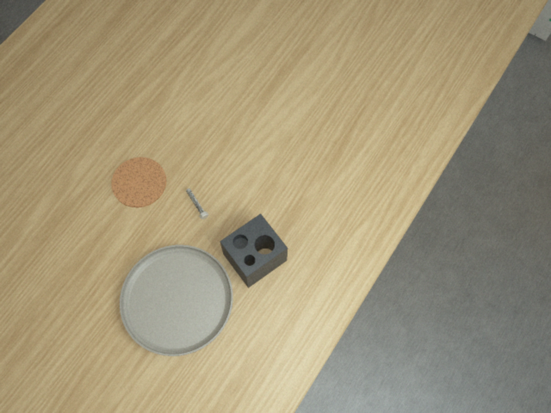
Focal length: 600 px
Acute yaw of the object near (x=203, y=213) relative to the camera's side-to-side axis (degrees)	58
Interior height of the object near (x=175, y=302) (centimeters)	1
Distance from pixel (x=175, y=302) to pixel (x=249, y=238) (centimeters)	15
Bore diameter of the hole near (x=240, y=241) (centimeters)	2
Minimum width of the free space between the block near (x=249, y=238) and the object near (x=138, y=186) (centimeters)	14
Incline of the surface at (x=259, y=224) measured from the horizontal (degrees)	0
